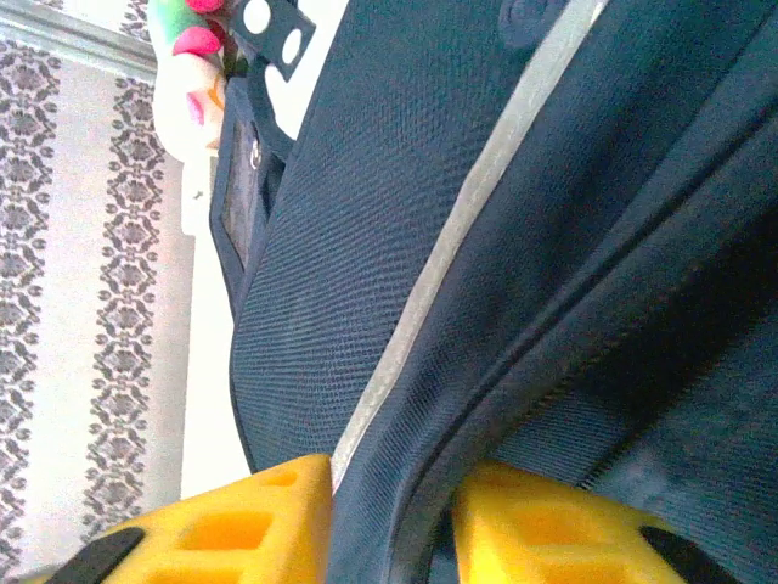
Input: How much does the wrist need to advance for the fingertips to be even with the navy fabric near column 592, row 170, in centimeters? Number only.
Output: 1.4
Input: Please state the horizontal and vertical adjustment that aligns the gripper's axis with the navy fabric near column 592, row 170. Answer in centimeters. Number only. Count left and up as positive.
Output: -3.4, 5.6
